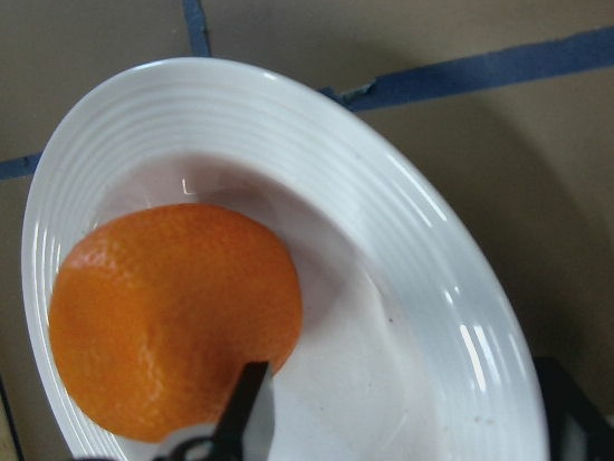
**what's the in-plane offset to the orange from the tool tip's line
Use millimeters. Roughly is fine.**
left: 61, then up: 32

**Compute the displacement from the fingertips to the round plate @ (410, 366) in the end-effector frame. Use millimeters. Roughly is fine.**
right: 4, then up: 3, then forward: 4

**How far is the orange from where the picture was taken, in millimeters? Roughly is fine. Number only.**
142

